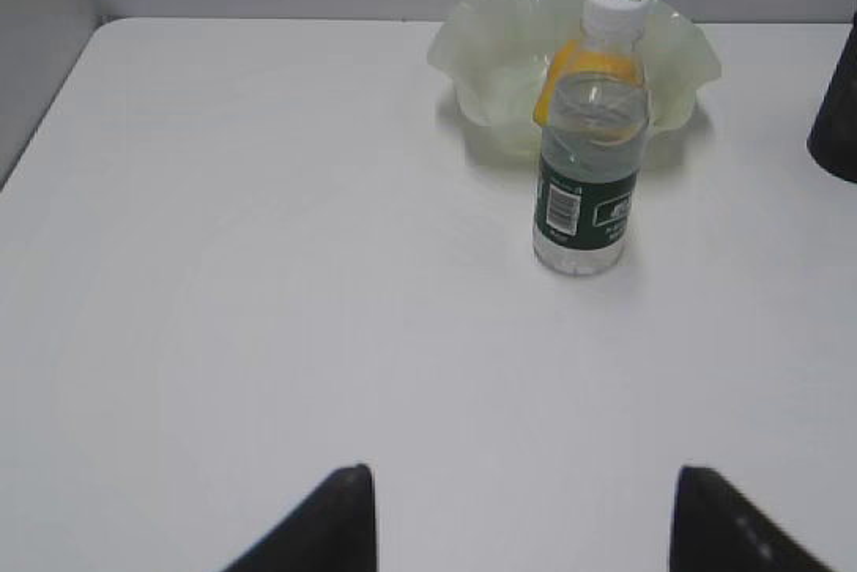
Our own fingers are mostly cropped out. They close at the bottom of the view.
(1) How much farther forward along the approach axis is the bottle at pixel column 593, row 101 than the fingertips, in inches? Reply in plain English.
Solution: The approach-axis offset between the TCP and the bottle at pixel column 593, row 101 is 12.6in.
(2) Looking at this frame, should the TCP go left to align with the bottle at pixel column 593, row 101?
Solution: No
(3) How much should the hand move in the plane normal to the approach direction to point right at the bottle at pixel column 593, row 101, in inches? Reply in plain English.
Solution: In the gripper frame, pointing the fingers straight at the bottle at pixel column 593, row 101 calls for a shift of 1.6in right and 1.3in up.
